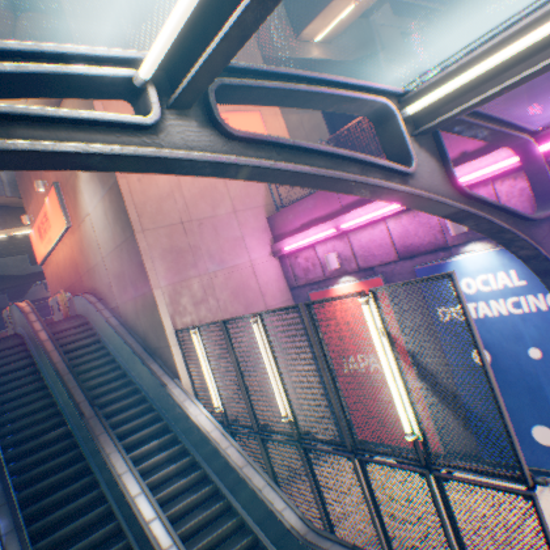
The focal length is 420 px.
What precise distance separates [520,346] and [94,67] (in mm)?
8604

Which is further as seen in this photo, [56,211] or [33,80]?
[56,211]

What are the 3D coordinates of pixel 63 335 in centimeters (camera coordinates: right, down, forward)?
(-676, 190, 1286)

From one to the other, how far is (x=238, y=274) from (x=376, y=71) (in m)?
13.9

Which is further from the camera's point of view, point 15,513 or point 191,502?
point 191,502

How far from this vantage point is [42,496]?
834 cm

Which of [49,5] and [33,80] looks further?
[49,5]

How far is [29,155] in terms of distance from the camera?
85.9 inches

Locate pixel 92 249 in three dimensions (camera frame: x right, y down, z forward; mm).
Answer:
(-6066, -873, 13292)

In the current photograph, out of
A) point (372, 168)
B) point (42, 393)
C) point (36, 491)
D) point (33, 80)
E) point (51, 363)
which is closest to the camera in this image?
point (33, 80)

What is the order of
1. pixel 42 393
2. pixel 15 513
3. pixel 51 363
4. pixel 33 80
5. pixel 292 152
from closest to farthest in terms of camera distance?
1. pixel 33 80
2. pixel 292 152
3. pixel 15 513
4. pixel 51 363
5. pixel 42 393

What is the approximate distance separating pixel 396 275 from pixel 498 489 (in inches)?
220

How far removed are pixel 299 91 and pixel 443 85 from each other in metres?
1.70

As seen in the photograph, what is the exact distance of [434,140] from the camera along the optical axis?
4827 millimetres

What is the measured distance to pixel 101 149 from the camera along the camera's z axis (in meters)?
2.38

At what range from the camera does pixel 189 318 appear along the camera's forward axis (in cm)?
1082

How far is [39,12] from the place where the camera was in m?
10.2

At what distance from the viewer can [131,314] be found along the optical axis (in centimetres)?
1197

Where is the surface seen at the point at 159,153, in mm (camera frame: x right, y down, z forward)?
(-758, -789, 2614)

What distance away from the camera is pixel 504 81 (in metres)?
3.93

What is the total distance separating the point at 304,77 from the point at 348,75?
18738mm

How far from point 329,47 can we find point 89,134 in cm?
1762

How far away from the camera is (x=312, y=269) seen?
1205 cm
